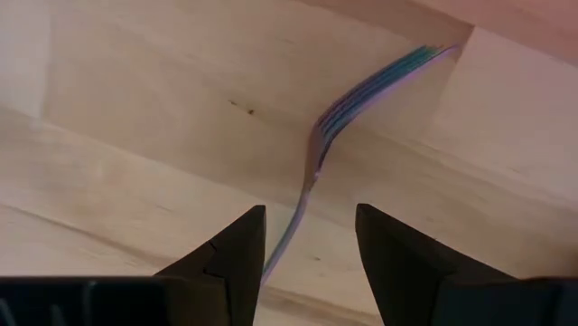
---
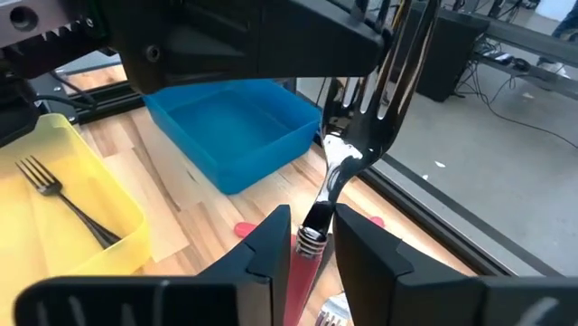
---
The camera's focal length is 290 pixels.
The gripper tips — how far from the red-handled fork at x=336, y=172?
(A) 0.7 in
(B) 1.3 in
A
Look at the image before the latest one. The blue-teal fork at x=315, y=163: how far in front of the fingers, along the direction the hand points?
0.7 in
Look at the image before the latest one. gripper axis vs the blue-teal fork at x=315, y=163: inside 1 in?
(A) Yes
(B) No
A
